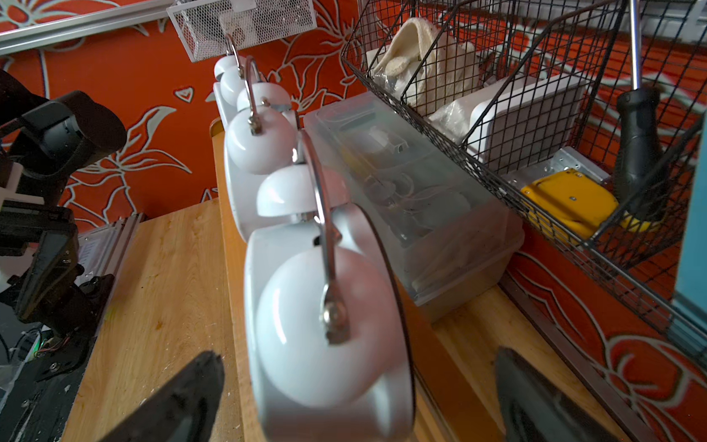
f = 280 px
**Question:** Depth comparison between the point at [143, 285] and the point at [496, 299]: which is farther?
**Answer:** The point at [143, 285].

**Question:** Is the point at [366, 119] further away from the camera than the point at [480, 231]?
**Answer:** Yes.

**Question:** Give an estimate of the distance between the point at [143, 285] and the point at [617, 365].
**Answer:** 82.8 cm.

**Question:** What's the z-distance of the point at [617, 365] from the camera?
**Answer:** 36.8 cm.

**Question:** Could you estimate how far the point at [658, 401] is from the camera?
**Answer:** 33.6 cm.

**Question:** How far is the point at [396, 192] from where the picture was taken?
**Answer:** 42.5 cm.

